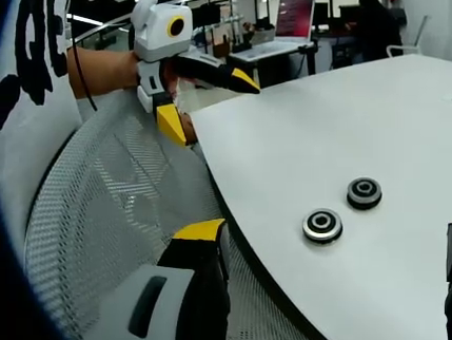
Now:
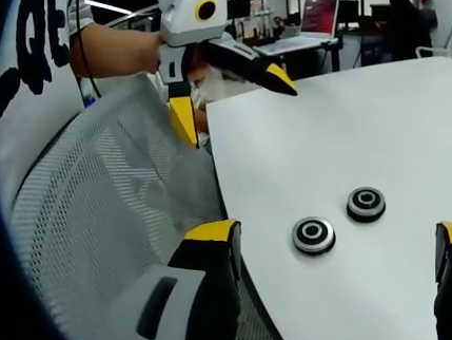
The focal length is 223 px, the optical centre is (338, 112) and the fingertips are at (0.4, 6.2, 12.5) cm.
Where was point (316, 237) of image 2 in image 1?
[325, 226]
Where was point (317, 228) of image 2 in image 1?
[326, 218]
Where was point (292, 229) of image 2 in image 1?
[302, 220]
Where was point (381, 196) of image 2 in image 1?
[377, 185]
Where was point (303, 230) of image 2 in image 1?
[313, 221]
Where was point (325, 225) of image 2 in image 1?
[332, 215]
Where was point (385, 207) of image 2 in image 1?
[381, 194]
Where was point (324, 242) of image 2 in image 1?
[333, 231]
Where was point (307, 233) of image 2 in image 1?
[317, 223]
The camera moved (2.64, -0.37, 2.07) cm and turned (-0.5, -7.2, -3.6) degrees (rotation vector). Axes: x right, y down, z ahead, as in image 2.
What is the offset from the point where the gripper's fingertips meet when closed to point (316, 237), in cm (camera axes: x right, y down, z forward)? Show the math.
Same point in image 1: (325, 226)
Lens distortion: large, but it has little effect on this depth
With the camera's turn undone = (325, 226) rotated by (0.5, 7.2, 3.6) degrees = (346, 223)
Disparity in x = 346 − 316 = 30 px
Pixels from centre = 346 − 338 = 8 px
Depth = (focal length × move right − pixels from centre × move ahead) ÷ disparity = (223 × 2.64 − 8 × 2.07) ÷ 30 = (588.72 − 16.56) ÷ 30 = 572.16 ÷ 30 = 19.1 cm
Right of the camera ≈ -2.1 cm
Down from the camera ≈ 12.0 cm
Offset = (right, down, depth) − fingertips = (-2.1, 12.0, 19.1) − (0.4, 6.2, 12.5) = (-2.5, 5.8, 6.6) cm
Between the fingers? no
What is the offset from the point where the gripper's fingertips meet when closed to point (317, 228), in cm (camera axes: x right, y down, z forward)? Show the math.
Same point in image 1: (326, 218)
Lens distortion: large, but it has little effect on this depth
With the camera's turn undone = (326, 218) rotated by (0.5, 7.2, 3.6) degrees = (347, 215)
Disparity in x = 347 − 317 = 30 px
Pixels from centre = 347 − 338 = 9 px
Depth = (focal length × move right − pixels from centre × move ahead) ÷ disparity = (223 × 2.64 − 9 × 2.07) ÷ 30 = (588.72 − 18.63) ÷ 30 = 570.09 ÷ 30 = 19.0 cm
Right of the camera ≈ -2.0 cm
Down from the camera ≈ 10.9 cm
Offset = (right, down, depth) − fingertips = (-2.0, 10.9, 19.0) − (0.4, 6.2, 12.5) = (-2.4, 4.7, 6.5) cm
Between the fingers? no
